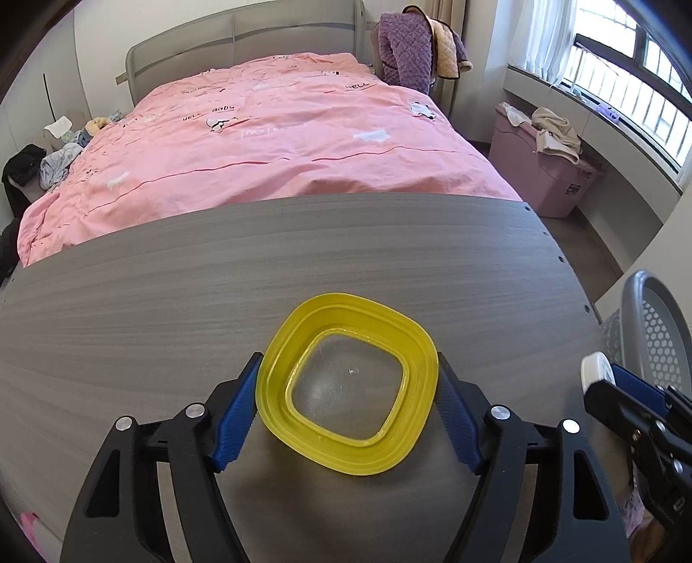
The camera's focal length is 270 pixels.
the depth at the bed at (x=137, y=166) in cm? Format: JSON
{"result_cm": 42.0}
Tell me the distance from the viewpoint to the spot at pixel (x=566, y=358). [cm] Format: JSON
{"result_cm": 13.7}
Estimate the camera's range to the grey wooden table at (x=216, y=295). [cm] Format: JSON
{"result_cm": 15.7}
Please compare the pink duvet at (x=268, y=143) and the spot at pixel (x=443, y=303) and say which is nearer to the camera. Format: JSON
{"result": "spot at pixel (x=443, y=303)"}
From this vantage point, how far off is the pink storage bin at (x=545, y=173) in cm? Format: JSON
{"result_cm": 101.2}
